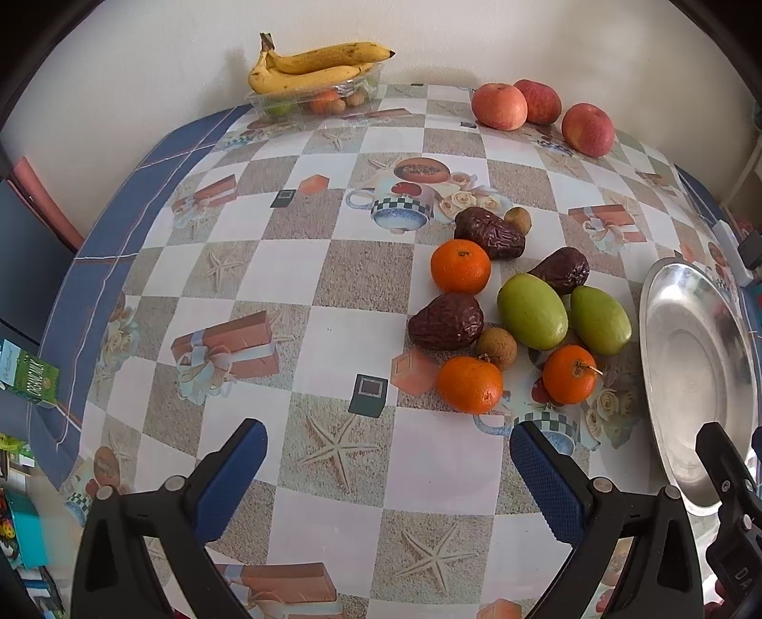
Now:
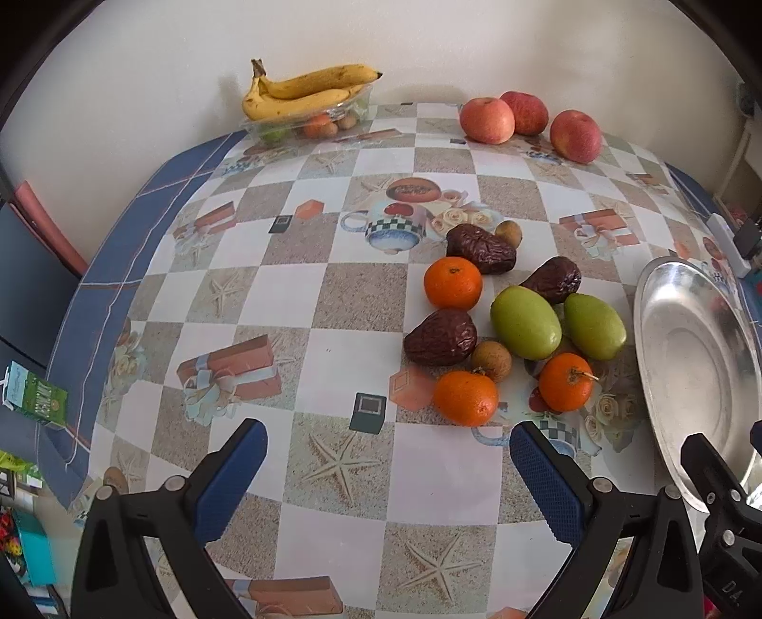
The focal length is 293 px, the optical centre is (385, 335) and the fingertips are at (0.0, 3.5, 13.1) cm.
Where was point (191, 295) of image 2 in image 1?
[188, 269]
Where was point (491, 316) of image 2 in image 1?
[498, 302]
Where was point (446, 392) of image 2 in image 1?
[450, 378]
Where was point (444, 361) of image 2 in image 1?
[448, 346]
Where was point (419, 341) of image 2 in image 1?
[425, 324]
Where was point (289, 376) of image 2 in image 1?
[288, 355]
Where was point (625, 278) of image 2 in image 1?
[630, 275]
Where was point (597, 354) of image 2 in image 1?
[602, 348]
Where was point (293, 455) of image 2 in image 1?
[289, 438]
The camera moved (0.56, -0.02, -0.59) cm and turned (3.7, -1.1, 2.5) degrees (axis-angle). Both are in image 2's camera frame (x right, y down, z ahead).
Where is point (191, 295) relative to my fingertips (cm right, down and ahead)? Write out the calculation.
Match in image 1: (188, 269)
Lens distortion: too large to triangulate
Estimated depth ≈ 23.6 cm
Right of the camera ≈ -18.8 cm
Down from the camera ≈ -3.9 cm
Offset = (right, down, depth) − fingertips = (-18.8, -3.9, 23.6) − (0.0, 3.5, 13.1) = (-18.8, -7.4, 10.5) cm
Between the fingers? no
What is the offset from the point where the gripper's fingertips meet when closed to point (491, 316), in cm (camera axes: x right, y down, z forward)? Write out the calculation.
Match in image 1: (498, 302)
Lens distortion: too large to triangulate
Estimated depth ≈ 17.5 cm
Right of the camera ≈ 6.6 cm
Down from the camera ≈ -1.2 cm
Offset = (right, down, depth) − fingertips = (6.6, -1.2, 17.5) − (0.0, 3.5, 13.1) = (6.6, -4.7, 4.4) cm
Between the fingers? no
